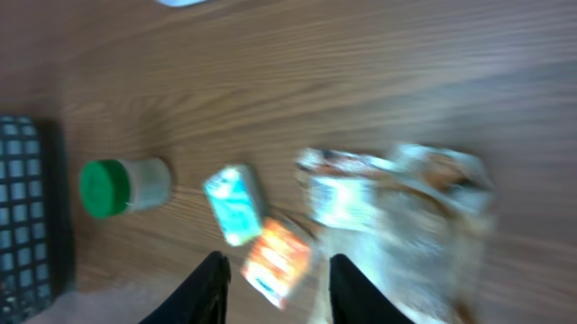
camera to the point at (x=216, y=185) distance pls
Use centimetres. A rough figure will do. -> 31cm
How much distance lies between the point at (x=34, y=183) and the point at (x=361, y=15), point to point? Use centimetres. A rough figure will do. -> 56cm
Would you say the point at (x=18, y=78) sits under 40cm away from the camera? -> No
